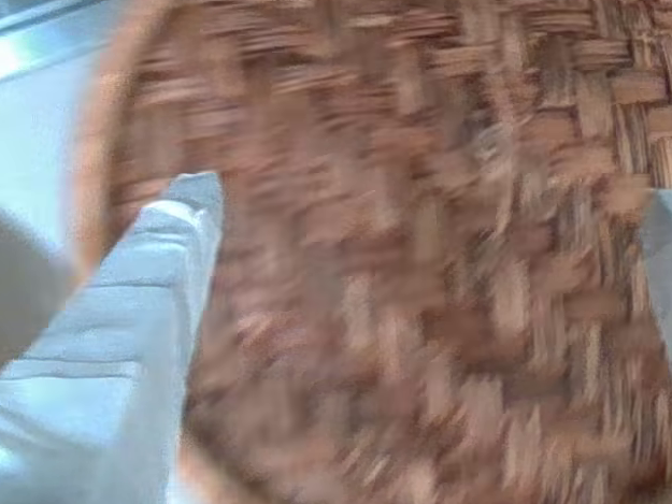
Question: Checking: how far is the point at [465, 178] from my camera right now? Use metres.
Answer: Measured from the camera, the point at [465, 178] is 0.252 metres away.

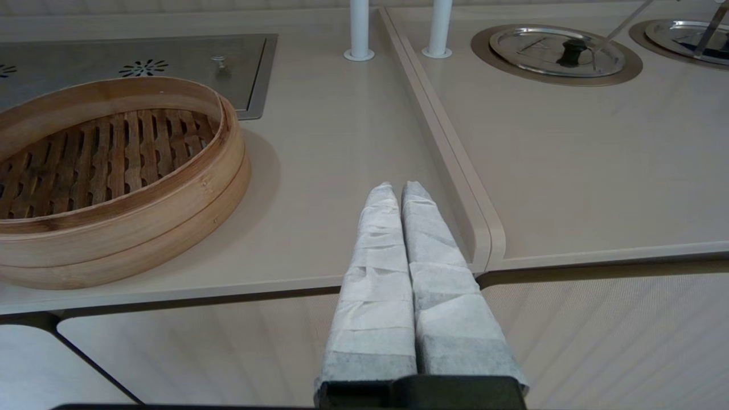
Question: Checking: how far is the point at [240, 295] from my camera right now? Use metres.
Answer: Measured from the camera, the point at [240, 295] is 0.302 metres away.

